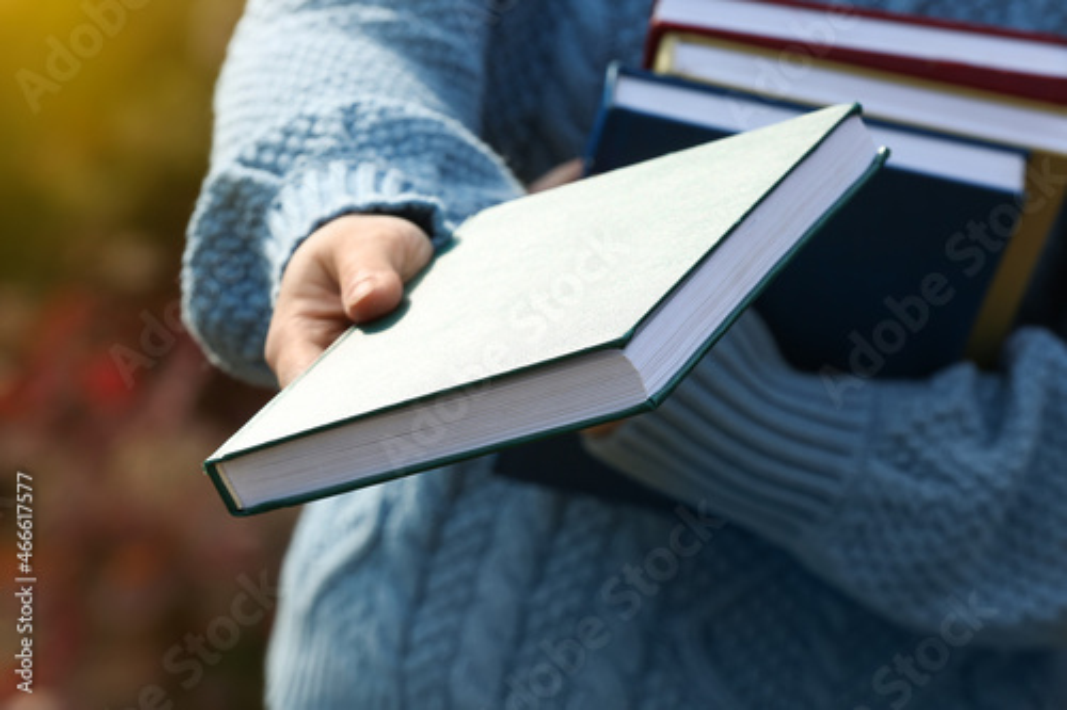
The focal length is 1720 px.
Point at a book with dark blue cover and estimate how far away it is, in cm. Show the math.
Position in the image: (867, 250)
Opposite edges: (607, 101), (982, 301)
Size in the image = √((982 − 607)² + (301 − 101)²) = 425 px
Real size ≈ 16.4 cm
Distance from the camera = focal length × real size / size in the image = 1720 × 16.4 / 425 = 66.4 cm
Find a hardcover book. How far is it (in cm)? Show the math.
Position in the image: (551, 310)
Opposite edges: (218, 489), (871, 143)
Size in the image = √((871 − 218)² + (489 − 143)²) = 739 px
Real size ≈ 22.0 cm
Distance from the camera = focal length × real size / size in the image = 1720 × 22.0 / 739 = 51.2 cm
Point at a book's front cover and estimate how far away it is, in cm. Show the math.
Position in the image: (545, 280)
Opposite edges: (218, 459), (852, 107)
Size in the image = √((852 − 218)² + (459 − 107)²) = 725 px
Real size ≈ 22.3 cm
Distance from the camera = focal length × real size / size in the image = 1720 × 22.3 / 725 = 52.9 cm
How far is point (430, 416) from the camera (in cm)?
49.5
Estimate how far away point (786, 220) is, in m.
0.530
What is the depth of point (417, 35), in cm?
73.1
